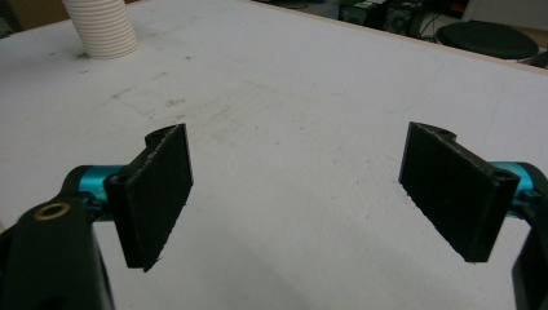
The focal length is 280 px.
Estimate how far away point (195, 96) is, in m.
0.323
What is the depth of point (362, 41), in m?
0.431
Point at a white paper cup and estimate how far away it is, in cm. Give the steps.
Location: (100, 18)
Endpoints: (78, 33), (127, 16)
Span in the image = √((127 − 78)² + (33 − 16)²) = 52 px
Actual span ≈ 6.9 cm
Depth = focal length × actual span ÷ span in the image = 280 × 6.9 ÷ 52 = 37.2 cm
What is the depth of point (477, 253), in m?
0.076
